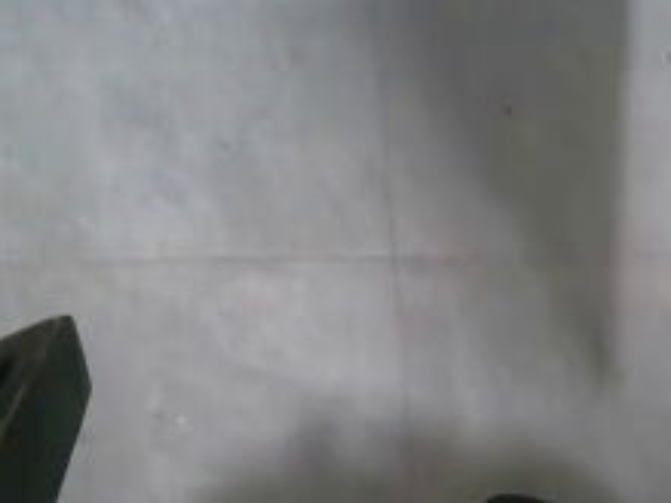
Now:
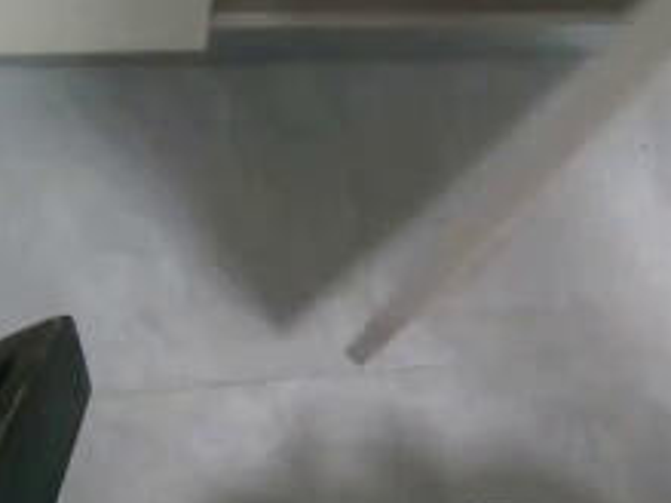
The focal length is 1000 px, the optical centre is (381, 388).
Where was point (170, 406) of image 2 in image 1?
[184, 279]
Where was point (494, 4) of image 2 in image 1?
out of view
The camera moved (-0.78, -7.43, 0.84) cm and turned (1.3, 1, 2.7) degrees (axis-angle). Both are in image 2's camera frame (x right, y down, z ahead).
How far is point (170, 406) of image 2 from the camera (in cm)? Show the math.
In image 1: (184, 279)
Lens distortion: small
Without the rotation = (184, 279) rotated by (-1.3, -1, -2.7) degrees = (162, 311)
Parallax in y = 311 - 406 = -95 px
Pixels from centre = 311 - 388 = -77 px
Depth = (focal length * move down - pixels from centre * move ahead) / parallax = (1000 * (-7.43) - (-77) * 0.84) / (-95) = (-7430 - (-64.68)) / (-95) = -7365.32 / (-95) = 77.5 cm
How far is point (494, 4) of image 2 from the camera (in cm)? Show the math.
In image 1: out of view, so can't triangulate
Depth: about 74.8 cm
